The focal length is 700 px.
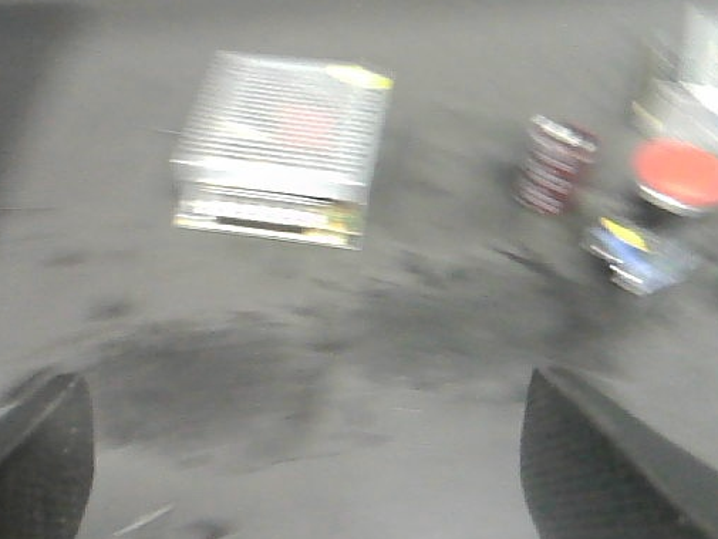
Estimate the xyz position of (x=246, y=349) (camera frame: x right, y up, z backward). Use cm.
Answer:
(-5.9, -4.2, -36.6)

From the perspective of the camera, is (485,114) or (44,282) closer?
(44,282)

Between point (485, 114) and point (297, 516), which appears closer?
point (297, 516)

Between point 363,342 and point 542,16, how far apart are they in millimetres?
330

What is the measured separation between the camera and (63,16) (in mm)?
543

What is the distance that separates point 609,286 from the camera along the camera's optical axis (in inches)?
15.75

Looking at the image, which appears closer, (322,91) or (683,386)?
(683,386)

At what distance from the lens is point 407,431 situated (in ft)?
1.126

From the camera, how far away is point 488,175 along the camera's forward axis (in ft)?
1.470

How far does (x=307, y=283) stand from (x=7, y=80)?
0.940ft

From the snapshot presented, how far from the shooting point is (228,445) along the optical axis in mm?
335

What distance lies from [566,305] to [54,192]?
311 millimetres

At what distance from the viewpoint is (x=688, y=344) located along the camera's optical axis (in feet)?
1.245

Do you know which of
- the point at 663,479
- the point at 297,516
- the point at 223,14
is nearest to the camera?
the point at 663,479

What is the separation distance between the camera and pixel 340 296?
1.275 feet

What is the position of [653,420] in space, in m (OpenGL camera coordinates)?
(0.141, -0.072, -0.353)

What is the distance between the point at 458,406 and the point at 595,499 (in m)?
0.254

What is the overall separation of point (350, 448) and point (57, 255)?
0.204 m

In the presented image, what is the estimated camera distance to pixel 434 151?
0.460m

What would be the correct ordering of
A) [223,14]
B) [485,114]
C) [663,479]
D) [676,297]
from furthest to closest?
1. [223,14]
2. [485,114]
3. [676,297]
4. [663,479]

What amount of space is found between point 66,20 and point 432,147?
31.3cm

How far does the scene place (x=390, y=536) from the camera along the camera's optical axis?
12.37 inches

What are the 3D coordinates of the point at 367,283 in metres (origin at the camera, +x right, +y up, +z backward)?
(0.005, -0.008, -0.395)
